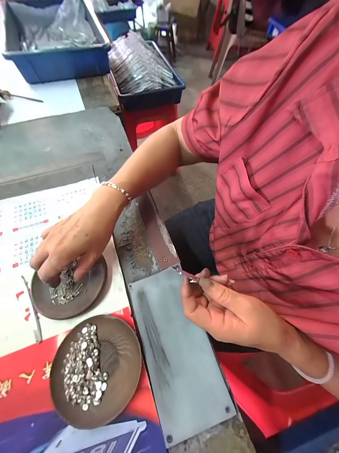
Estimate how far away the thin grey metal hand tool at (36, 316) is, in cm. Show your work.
Opposite edges: (23, 275), (38, 343)
Actual size parallel to the image plane ≈ 10.7 cm
Apparent size = sqrt((38 - 23)^2 + (343 - 275)^2) = 70 px
Focal length ≈ 170 px
Depth = focal length * actual size / apparent size = 170 * 10.7 / 70 = 26.0 cm
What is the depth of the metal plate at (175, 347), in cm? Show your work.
Opposite edges: (143, 278), (202, 431)
Actual size parallel to the image plane ≈ 24.0 cm
Apparent size = sqrt((202 - 143)^2 + (431 - 278)^2) = 164 px
Depth = focal length * actual size / apparent size = 170 * 24.0 / 164 = 24.9 cm
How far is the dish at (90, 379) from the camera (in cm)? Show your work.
Opposite edges: (94, 315), (94, 428)
Actual size parallel to the image plane ≈ 15.5 cm
Apparent size = 428 - 315 = 113 px
Depth = focal length * actual size / apparent size = 170 * 15.5 / 113 = 23.3 cm
